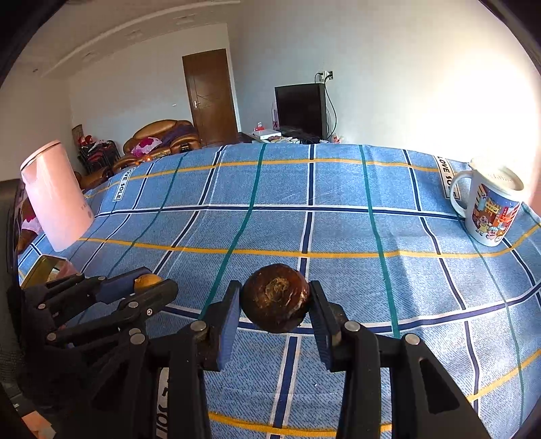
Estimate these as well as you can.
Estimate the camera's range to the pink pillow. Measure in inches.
106.1 inches
